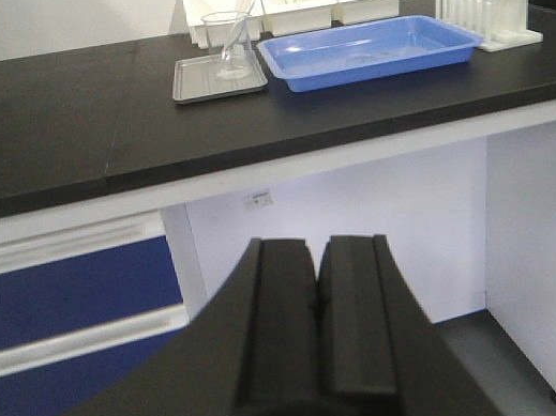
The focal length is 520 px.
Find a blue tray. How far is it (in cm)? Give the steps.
Pixel: (313, 60)
Edges: (270, 68), (469, 32)
Span in the image = sqrt((469 - 270)^2 + (68 - 32)^2) = 202 px
Actual span ≈ 32.4 cm
Depth = focal length * actual span / span in the image = 520 * 32.4 / 202 = 83.4 cm
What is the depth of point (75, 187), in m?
0.59
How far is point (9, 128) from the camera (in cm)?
77.5
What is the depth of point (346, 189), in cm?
111.3
